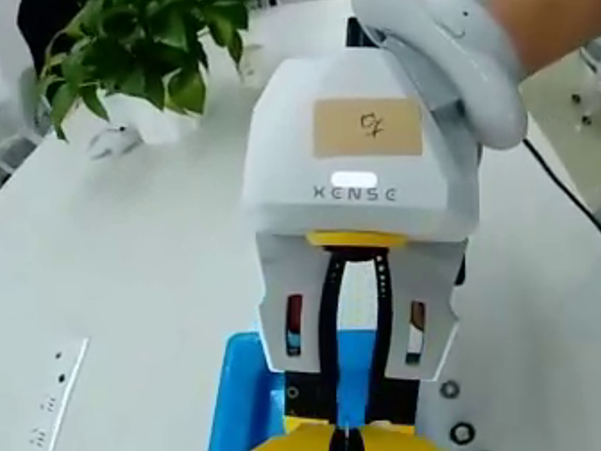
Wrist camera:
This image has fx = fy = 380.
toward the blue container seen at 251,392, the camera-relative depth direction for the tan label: farther
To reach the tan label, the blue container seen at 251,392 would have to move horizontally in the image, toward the right.
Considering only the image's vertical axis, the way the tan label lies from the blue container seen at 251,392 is up.
